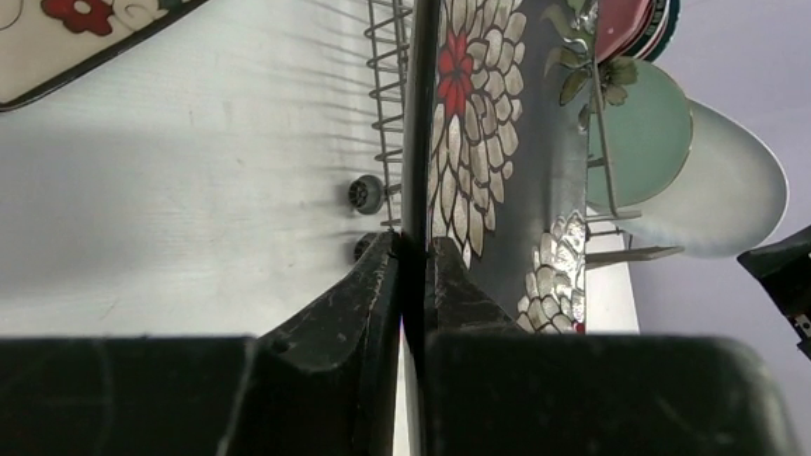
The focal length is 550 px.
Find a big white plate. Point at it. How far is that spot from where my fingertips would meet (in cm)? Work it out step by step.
Where the fingertips would meet: at (418, 246), depth ≈ 14.9 cm
Big white plate: at (724, 201), depth ≈ 72.2 cm
Forward = object depth - fingertip depth = 72.2 - 14.9 = 57.3 cm
Right of the fingertips ≈ 38.3 cm
Down from the fingertips ≈ 0.5 cm
Total distance = √(forward² + right² + down²) = √(57.3² + 38.3² + 0.5²) = 68.9 cm
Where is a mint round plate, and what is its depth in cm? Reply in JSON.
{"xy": [647, 110], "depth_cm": 72.0}
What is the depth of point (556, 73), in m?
0.241
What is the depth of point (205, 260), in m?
0.380
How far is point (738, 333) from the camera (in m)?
1.004
